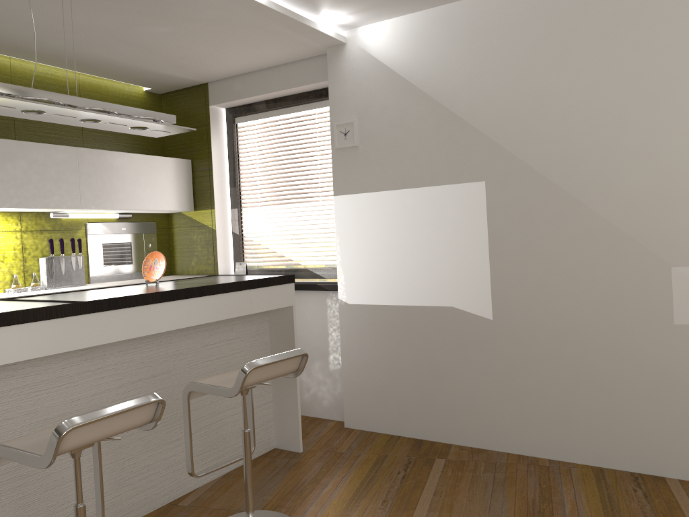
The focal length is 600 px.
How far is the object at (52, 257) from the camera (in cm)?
415.6
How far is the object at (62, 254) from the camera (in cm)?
422.2
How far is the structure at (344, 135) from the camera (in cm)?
408.9
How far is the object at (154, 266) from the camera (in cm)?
345.6
